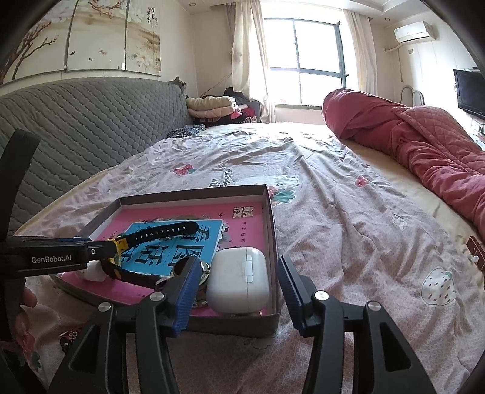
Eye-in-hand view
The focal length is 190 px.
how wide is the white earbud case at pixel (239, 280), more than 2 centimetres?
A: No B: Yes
B

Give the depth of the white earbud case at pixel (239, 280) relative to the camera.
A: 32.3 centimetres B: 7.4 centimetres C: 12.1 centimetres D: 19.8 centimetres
C

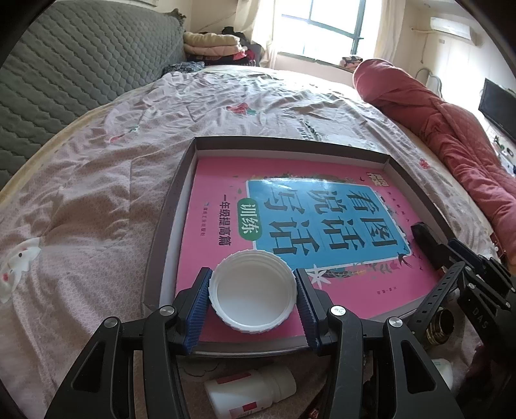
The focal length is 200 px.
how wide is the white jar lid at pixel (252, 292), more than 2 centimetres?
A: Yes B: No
A

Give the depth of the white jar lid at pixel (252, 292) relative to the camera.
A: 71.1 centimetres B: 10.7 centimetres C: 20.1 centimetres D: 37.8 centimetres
B

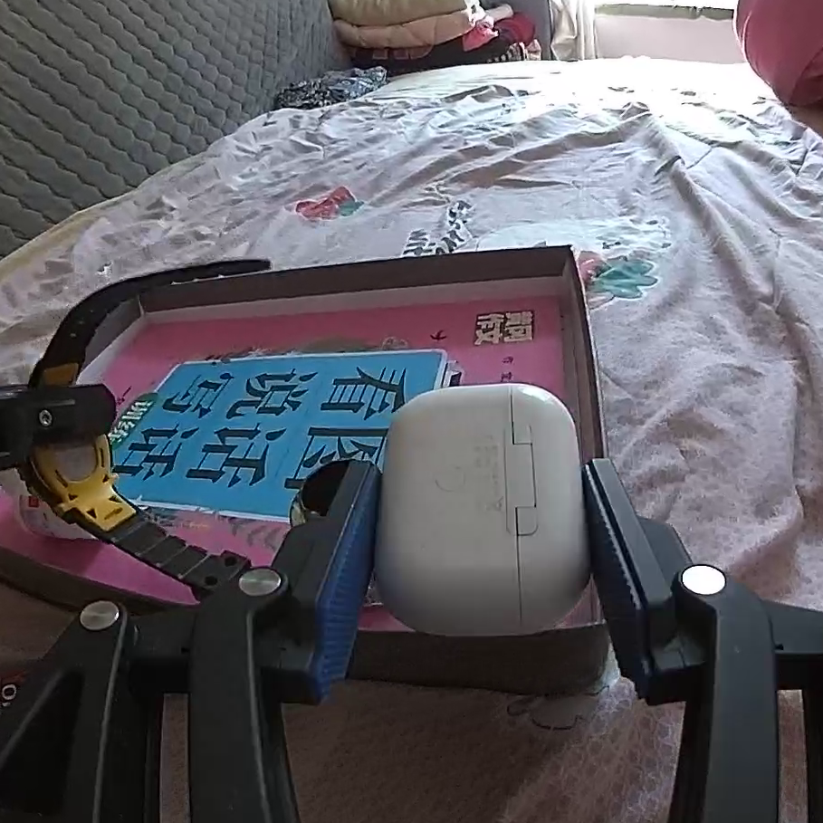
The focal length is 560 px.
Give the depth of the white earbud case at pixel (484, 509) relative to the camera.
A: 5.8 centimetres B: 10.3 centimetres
B

